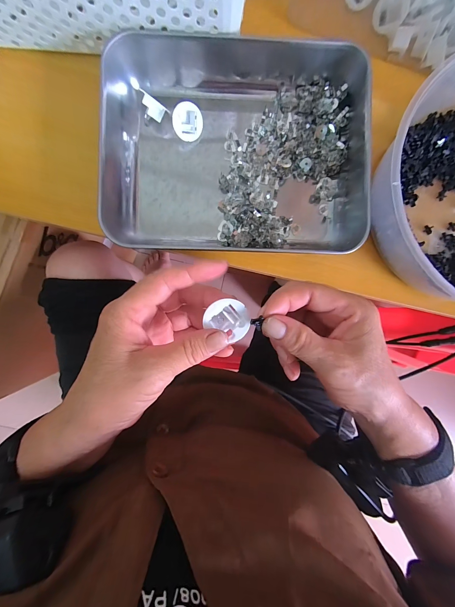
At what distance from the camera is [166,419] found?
244 millimetres

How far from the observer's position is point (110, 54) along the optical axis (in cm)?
23.5

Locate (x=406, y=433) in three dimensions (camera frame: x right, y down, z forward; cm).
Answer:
(12.6, 9.2, 18.1)

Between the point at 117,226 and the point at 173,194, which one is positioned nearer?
the point at 117,226

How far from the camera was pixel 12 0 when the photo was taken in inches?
8.71

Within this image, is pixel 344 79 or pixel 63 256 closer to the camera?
pixel 344 79

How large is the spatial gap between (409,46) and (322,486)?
1.436ft

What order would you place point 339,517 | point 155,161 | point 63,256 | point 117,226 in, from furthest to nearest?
1. point 63,256
2. point 155,161
3. point 117,226
4. point 339,517

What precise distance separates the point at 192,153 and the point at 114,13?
0.121 meters

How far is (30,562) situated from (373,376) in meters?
0.211

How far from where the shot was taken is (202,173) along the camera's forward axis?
0.283 m

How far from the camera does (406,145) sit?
271 millimetres

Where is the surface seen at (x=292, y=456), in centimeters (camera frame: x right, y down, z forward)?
(5.3, 12.4, 21.0)

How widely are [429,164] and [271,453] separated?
1.102ft

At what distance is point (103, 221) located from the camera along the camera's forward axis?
0.237m

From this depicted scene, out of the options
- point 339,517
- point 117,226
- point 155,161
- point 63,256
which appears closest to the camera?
point 339,517

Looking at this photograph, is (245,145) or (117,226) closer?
(117,226)

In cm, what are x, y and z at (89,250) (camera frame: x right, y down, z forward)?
(-18.9, -7.3, 35.4)

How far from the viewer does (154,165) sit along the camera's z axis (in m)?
0.279

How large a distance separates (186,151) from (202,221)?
3.09 inches

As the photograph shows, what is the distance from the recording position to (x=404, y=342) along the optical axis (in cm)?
40.5

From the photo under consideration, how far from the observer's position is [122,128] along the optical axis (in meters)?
0.255

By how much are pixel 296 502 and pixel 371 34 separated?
45.0 centimetres
